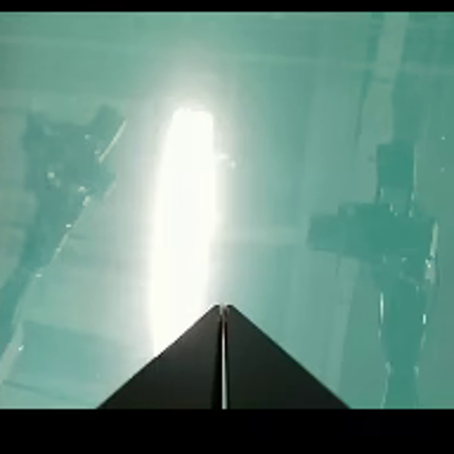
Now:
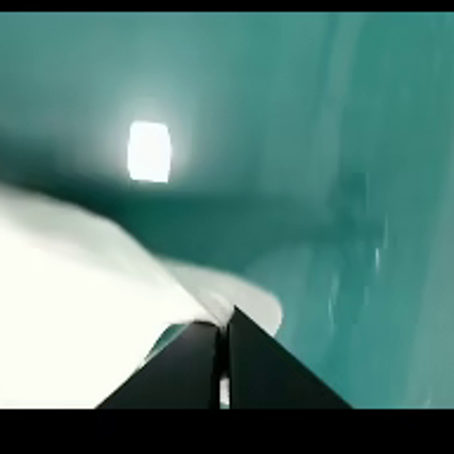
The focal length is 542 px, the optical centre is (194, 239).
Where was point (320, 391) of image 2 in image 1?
on the gripper
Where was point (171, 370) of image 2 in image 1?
on the gripper
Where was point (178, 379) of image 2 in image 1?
on the gripper
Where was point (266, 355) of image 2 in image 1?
on the gripper
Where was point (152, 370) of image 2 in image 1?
on the gripper
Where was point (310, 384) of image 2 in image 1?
on the gripper
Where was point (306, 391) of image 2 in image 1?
on the gripper
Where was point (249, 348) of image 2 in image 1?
on the gripper
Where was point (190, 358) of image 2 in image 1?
on the gripper
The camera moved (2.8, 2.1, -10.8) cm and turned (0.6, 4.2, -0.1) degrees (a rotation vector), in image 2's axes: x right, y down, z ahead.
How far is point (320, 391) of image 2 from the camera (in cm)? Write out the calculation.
In image 1: it moves with the camera, so can't triangulate
Depth by eye ≈ 11.4 cm
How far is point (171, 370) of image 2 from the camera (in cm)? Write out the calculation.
In image 1: it moves with the camera, so can't triangulate
Depth by eye ≈ 12.1 cm
